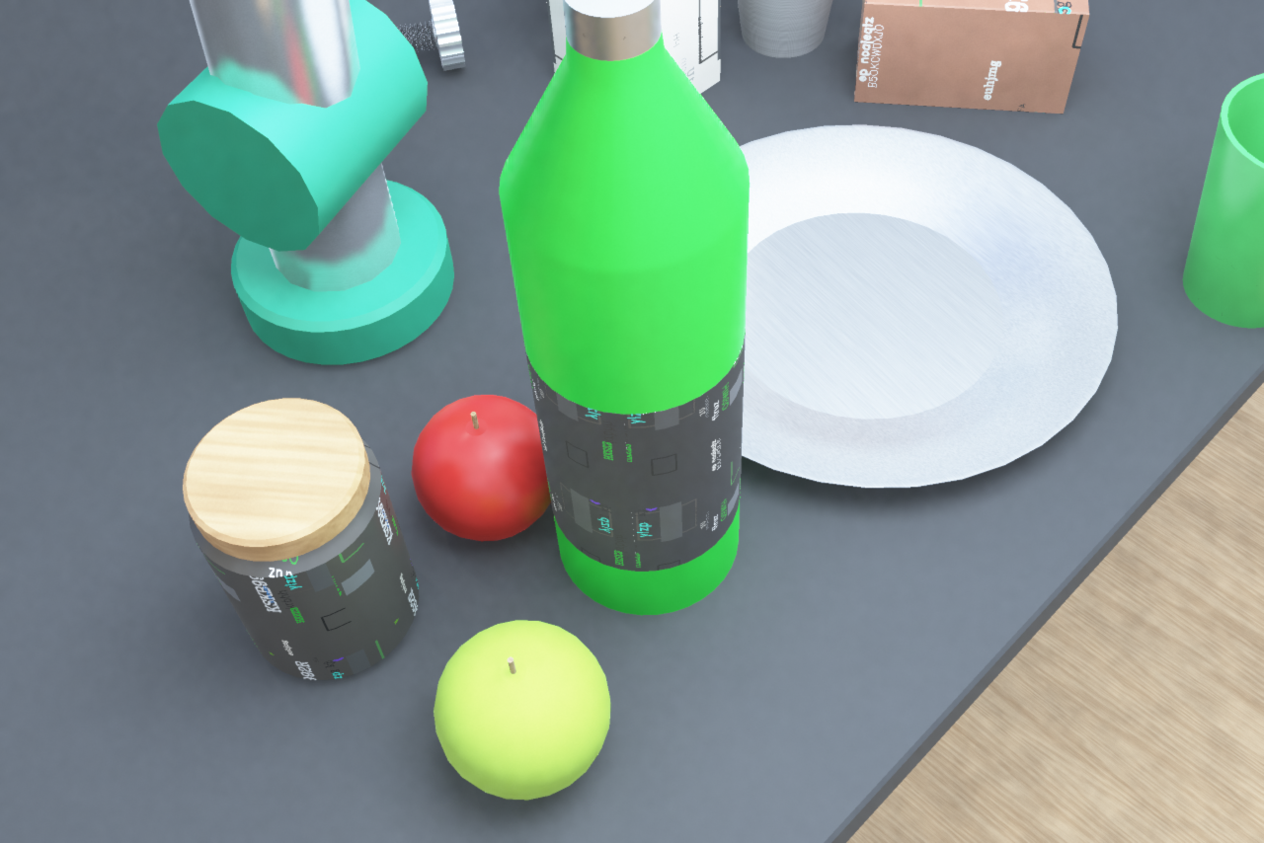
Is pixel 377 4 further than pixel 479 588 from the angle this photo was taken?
Yes

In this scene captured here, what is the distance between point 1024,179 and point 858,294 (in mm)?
122

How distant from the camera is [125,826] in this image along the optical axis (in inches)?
22.68

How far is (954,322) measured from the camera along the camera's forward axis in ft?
2.369

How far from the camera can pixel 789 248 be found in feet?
2.497

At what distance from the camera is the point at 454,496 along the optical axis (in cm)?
61.1

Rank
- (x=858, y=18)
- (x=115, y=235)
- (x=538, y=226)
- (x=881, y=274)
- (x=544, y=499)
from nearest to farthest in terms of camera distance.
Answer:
(x=538, y=226) → (x=544, y=499) → (x=881, y=274) → (x=115, y=235) → (x=858, y=18)

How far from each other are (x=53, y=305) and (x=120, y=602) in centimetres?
21.4

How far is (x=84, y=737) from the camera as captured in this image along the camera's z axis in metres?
0.602

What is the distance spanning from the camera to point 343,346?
71.3 centimetres

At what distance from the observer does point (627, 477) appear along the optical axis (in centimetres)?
53.7

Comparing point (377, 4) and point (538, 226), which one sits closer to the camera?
point (538, 226)

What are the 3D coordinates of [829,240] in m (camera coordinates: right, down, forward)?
(0.113, -0.104, 0.763)

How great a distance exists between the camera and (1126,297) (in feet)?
2.402

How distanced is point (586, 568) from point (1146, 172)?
16.90 inches

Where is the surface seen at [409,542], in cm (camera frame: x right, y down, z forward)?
(-11.0, 6.0, 65.8)

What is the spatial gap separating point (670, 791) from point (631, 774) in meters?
0.018

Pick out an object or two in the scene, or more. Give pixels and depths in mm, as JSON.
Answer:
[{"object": "plate", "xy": [911, 308], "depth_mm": 729}, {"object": "bottle", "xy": [633, 311], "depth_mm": 458}]
